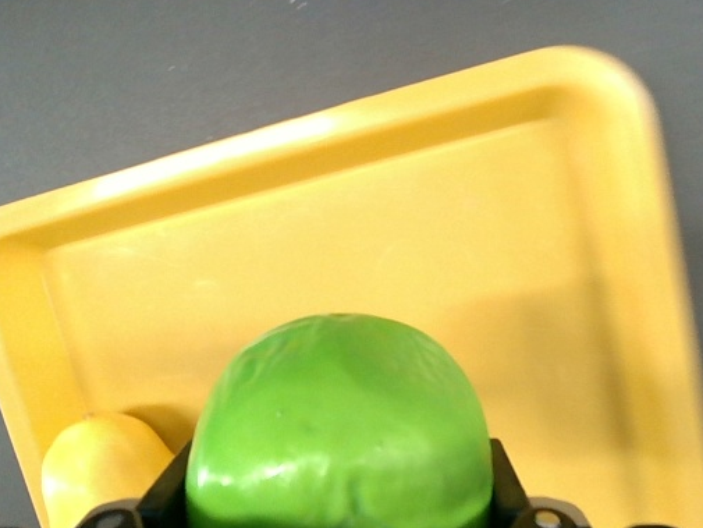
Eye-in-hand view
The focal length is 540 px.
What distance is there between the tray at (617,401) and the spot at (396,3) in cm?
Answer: 21 centimetres
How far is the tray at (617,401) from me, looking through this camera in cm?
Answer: 24 centimetres
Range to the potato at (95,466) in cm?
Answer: 24 centimetres
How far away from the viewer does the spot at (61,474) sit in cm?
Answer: 25 centimetres
